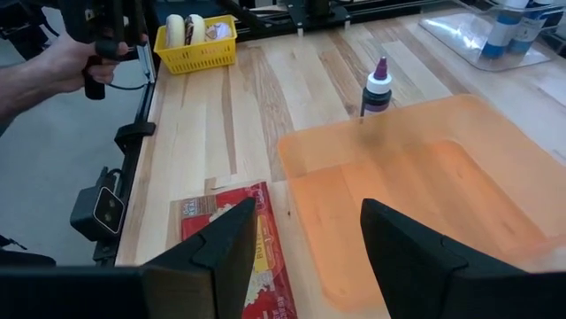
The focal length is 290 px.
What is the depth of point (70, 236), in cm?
134.8
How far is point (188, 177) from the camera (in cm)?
38.6
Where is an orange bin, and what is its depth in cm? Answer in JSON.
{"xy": [437, 158], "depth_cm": 37.3}
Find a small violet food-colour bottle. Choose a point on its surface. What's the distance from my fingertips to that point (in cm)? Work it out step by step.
Where the fingertips would meet: at (310, 210), depth ~ 10.9 cm
Small violet food-colour bottle: at (376, 97), depth ~ 34.7 cm
Forward = object depth - fingertip depth = 34.7 - 10.9 = 23.8 cm
Right of the fingertips ~ 10.3 cm
Down from the fingertips ~ -9.6 cm
Distance = sqrt(forward**2 + right**2 + down**2) = sqrt(23.8**2 + 10.3**2 + (-9.6)**2) = 27.7 cm
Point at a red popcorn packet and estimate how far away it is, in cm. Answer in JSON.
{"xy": [270, 302], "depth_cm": 25.8}
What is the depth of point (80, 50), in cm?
34.0
